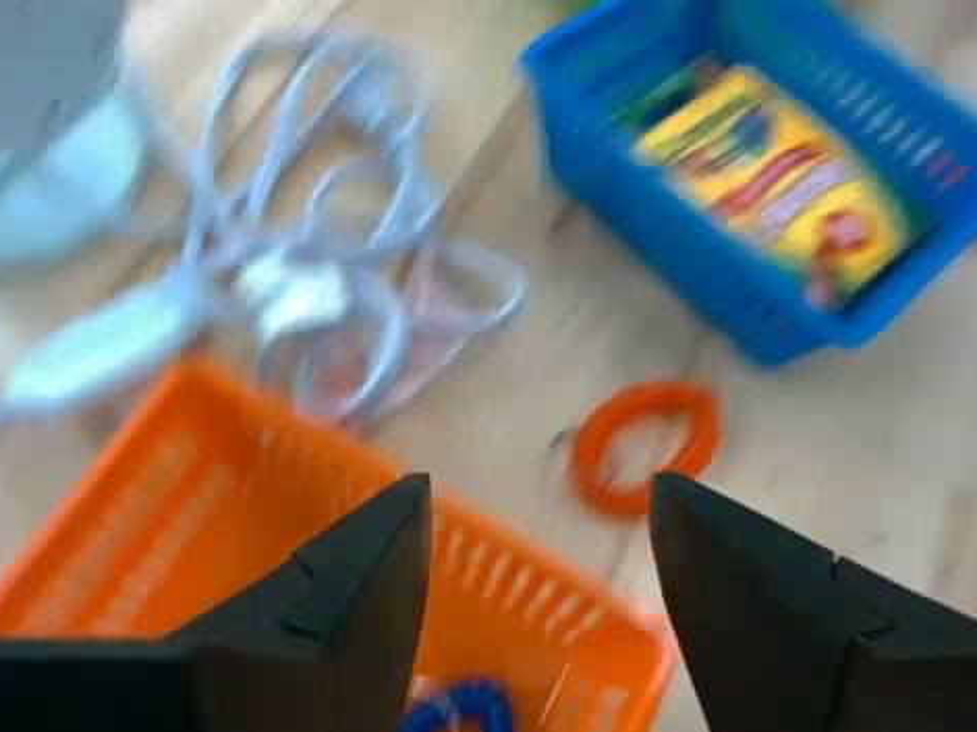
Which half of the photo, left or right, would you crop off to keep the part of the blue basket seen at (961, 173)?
left
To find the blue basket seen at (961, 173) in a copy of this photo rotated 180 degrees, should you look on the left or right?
left
